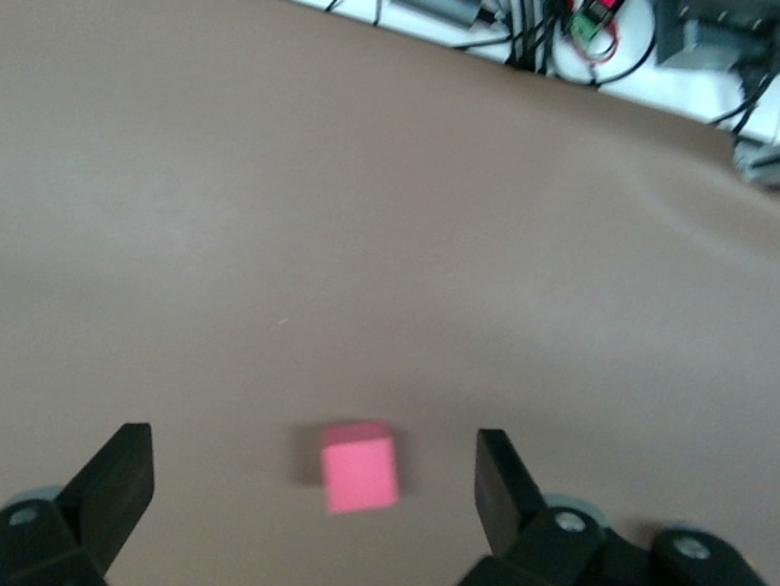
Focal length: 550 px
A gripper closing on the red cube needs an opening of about 68 millimetres.
